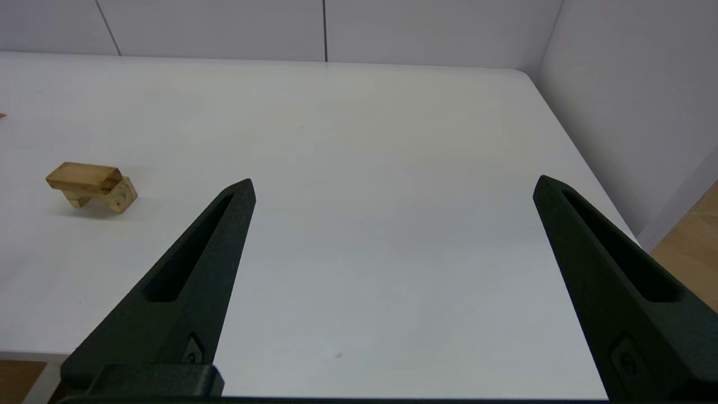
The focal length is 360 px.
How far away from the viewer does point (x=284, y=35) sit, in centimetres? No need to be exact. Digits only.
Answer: 64
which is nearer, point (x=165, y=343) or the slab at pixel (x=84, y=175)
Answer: point (x=165, y=343)
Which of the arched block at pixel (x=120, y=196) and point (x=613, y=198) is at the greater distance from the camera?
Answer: point (x=613, y=198)
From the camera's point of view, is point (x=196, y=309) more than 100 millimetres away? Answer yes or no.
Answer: No.
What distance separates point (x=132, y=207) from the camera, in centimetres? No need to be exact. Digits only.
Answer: 39
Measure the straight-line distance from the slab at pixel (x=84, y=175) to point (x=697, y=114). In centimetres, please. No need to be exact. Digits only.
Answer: 60
